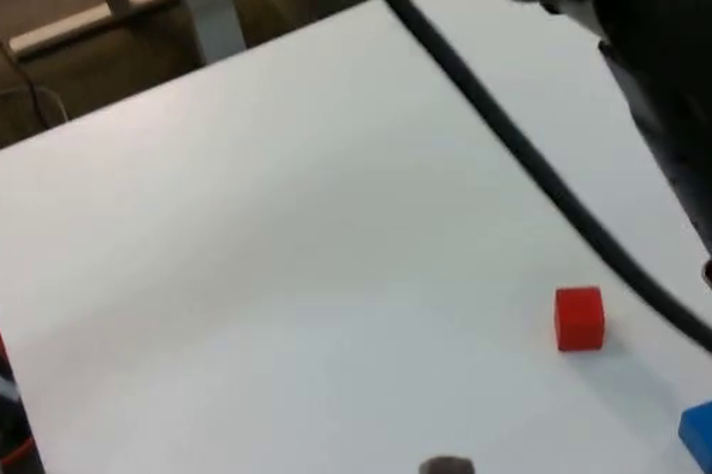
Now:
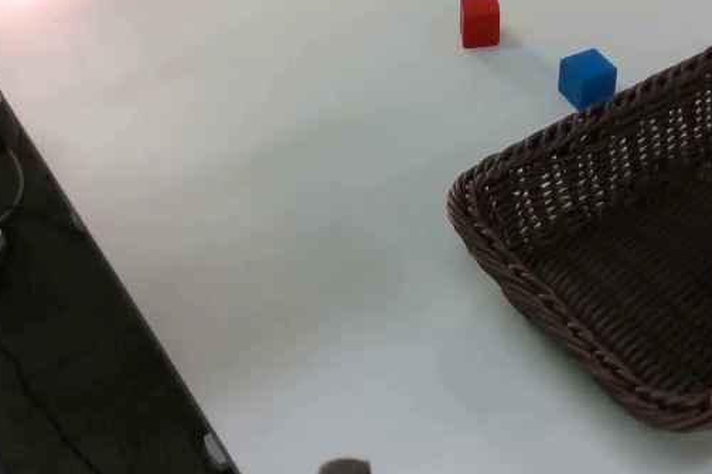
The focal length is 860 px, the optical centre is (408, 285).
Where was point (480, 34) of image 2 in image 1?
[579, 338]
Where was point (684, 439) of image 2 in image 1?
out of view
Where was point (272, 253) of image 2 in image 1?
out of view
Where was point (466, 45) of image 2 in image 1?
[560, 348]
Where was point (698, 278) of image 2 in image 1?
out of view
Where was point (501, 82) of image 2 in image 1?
[605, 414]
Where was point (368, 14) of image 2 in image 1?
[446, 289]
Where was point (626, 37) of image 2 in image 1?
out of view
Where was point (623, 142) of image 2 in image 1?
out of view
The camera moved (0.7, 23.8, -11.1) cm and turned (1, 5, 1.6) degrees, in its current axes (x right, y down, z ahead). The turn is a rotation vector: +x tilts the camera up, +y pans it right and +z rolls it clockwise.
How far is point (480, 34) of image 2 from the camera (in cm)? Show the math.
Match in image 1: (579, 338)
Lens distortion: small
Corrected for the turn = (579, 338) rotated by (-1, -5, -1.6) degrees = (504, 349)
Shift in y = 349 − 34 = 315 px
Pixels from centre = 349 − 285 = 64 px
Depth = (focal length × move down − pixels from centre × move ahead) ÷ shift = (860 × 23.8 − 64 × (-11.1)) ÷ 315 = (20468 − (-710.4)) ÷ 315 = 21178.4 ÷ 315 = 67.2 cm
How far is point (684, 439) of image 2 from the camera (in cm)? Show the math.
Match in image 1: out of view, so can't triangulate
Estimated depth ≈ 43.8 cm
